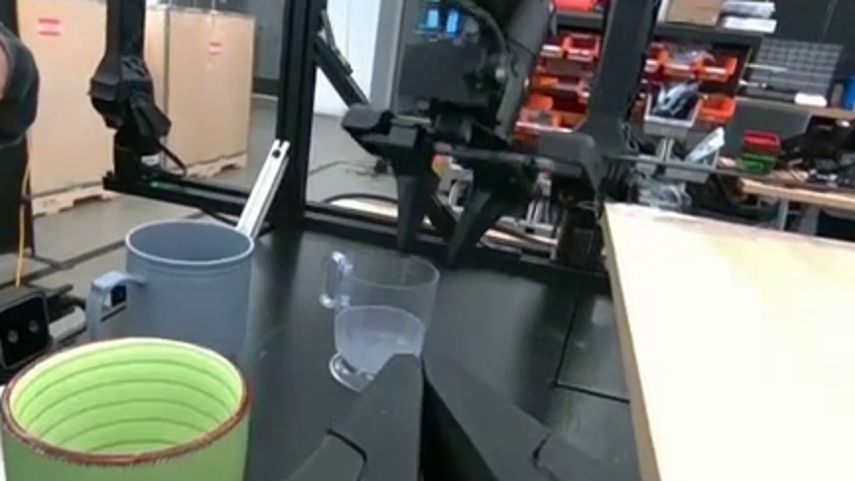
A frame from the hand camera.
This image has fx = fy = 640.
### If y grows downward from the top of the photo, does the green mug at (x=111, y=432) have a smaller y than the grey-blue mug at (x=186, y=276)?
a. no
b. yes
a.

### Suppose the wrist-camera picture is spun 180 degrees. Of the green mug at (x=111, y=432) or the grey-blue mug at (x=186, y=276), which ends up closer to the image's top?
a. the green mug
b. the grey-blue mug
a.

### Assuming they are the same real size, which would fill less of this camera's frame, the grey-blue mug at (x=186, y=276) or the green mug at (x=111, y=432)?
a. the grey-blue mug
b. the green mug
a.

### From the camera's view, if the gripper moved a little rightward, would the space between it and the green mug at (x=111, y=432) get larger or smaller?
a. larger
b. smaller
a.

